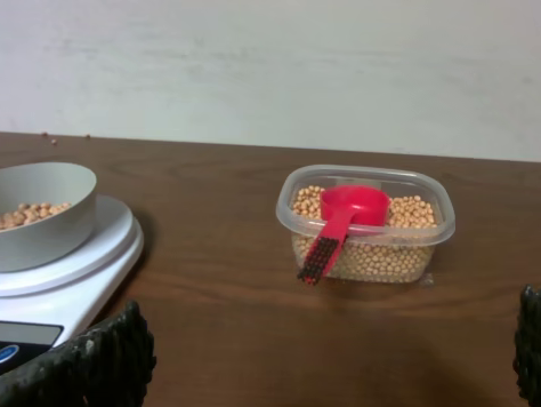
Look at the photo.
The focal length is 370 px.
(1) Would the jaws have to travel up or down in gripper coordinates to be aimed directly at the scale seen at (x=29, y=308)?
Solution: down
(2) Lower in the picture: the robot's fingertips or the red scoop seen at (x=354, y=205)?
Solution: the robot's fingertips
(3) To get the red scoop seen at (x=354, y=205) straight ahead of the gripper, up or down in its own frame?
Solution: down
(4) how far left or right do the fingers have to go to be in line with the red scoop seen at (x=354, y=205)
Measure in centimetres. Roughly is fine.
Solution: right by 3 cm
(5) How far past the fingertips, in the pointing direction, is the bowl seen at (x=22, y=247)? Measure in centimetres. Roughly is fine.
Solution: 16 cm
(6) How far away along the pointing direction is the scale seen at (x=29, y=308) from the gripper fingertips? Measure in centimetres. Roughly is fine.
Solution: 15 cm
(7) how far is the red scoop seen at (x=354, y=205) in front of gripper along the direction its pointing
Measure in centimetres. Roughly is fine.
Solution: 24 cm
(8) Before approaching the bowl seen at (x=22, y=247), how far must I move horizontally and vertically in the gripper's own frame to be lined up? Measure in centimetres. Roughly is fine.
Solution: left by 22 cm and down by 7 cm
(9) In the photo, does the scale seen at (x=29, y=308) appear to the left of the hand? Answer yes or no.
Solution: yes
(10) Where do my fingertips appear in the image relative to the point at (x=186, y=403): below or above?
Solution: above
